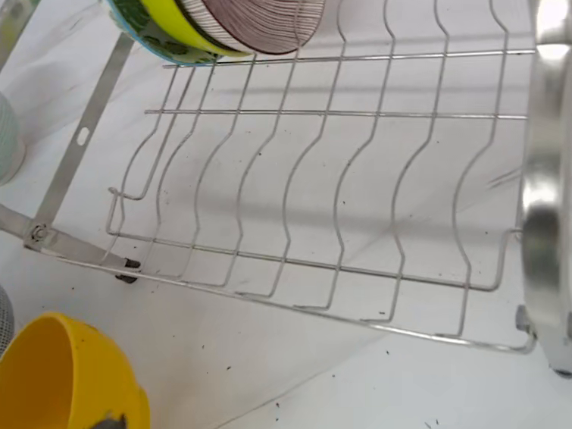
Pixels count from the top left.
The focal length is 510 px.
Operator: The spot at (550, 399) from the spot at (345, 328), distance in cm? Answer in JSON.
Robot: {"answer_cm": 11.6}
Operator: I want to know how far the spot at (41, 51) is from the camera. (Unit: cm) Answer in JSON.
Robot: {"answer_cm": 61.6}
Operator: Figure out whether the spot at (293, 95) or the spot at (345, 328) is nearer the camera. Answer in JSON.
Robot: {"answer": "spot at (345, 328)"}
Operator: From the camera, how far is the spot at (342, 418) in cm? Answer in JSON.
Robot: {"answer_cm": 29.0}
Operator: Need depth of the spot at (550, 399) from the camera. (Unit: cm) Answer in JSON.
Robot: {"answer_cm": 23.6}
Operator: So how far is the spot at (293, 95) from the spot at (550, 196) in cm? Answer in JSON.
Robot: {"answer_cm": 28.2}
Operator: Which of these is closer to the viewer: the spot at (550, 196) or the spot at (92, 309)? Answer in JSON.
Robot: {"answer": "spot at (550, 196)"}
